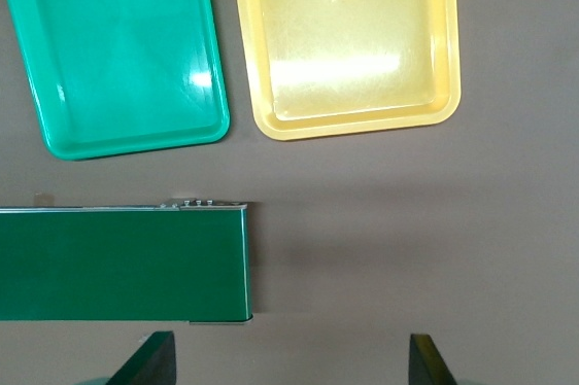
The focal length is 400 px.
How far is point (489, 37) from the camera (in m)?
0.511
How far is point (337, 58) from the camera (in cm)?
51.9
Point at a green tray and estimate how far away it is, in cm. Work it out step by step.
Location: (115, 29)
Endpoints: (23, 58), (214, 28)
Apparent span = sqrt((214 - 23)**2 + (58 - 28)**2) = 193 px
Physical span ~ 24.8 cm
Depth = focal length * physical span / apparent span = 400 * 24.8 / 193 = 51.4 cm
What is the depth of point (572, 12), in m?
0.503
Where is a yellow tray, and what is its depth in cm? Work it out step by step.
Location: (351, 29)
Endpoints: (244, 45), (456, 33)
Apparent span = sqrt((456 - 244)**2 + (45 - 33)**2) = 212 px
Physical span ~ 26.2 cm
Depth = focal length * physical span / apparent span = 400 * 26.2 / 212 = 49.4 cm
